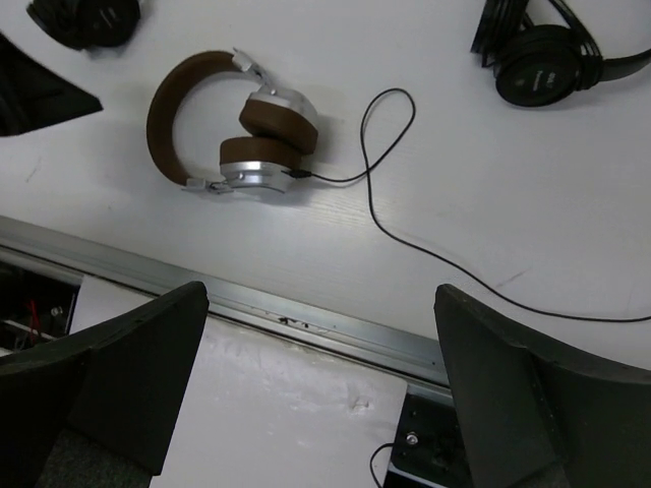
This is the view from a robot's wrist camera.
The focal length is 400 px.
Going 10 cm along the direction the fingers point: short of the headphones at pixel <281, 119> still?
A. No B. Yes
B
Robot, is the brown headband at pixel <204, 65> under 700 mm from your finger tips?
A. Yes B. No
A
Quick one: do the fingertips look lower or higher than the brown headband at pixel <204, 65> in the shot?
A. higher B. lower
B
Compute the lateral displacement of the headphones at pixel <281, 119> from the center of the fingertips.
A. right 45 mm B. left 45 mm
B
